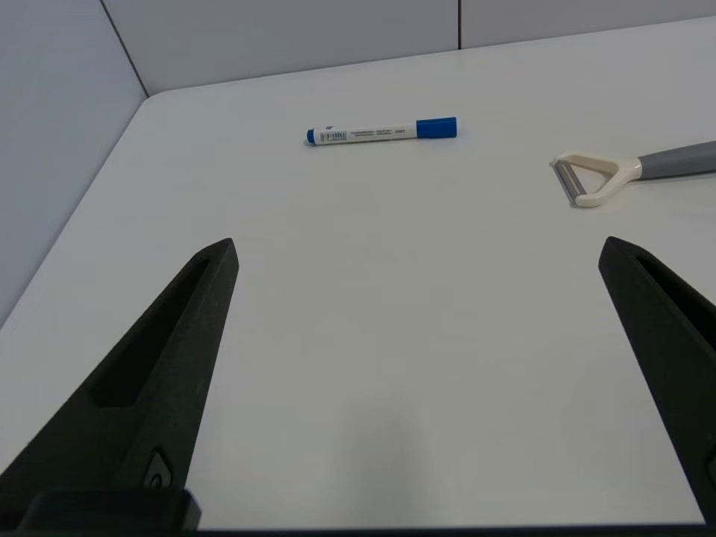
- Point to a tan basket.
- Not in frame
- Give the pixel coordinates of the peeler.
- (650, 168)
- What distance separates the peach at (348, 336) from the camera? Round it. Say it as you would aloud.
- No peach visible
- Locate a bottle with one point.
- No bottle in view
